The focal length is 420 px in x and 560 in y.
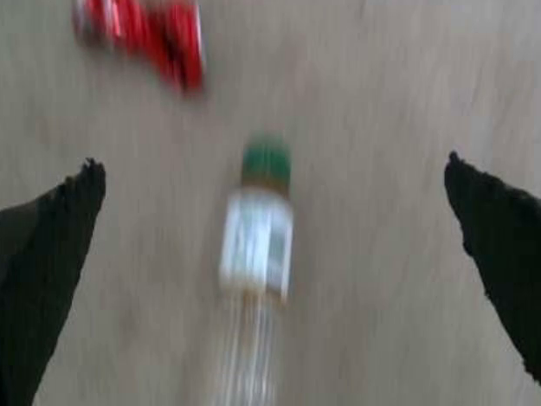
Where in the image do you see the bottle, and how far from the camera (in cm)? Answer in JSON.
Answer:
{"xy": [255, 248], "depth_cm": 28.5}

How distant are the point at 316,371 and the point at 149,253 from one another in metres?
0.143

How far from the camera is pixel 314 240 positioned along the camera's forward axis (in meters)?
0.346

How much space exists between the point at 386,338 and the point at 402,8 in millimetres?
236

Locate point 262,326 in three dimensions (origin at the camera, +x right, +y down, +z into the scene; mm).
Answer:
(-6, 70, 323)

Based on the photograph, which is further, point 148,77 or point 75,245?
point 148,77

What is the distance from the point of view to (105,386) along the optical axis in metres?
0.296

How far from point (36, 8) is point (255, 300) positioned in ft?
0.876

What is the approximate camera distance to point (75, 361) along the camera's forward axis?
0.967 ft

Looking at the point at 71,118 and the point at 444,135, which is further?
the point at 444,135

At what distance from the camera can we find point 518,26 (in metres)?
0.432

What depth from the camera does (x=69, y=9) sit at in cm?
35.3

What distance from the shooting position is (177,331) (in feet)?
1.024

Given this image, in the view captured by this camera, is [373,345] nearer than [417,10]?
Yes

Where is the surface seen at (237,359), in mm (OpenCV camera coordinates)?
(-25, 87, 315)

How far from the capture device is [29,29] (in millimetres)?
343

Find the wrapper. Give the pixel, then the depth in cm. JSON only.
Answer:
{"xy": [142, 24], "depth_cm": 33.3}

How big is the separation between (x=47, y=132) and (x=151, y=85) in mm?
88

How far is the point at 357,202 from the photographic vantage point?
0.360 m
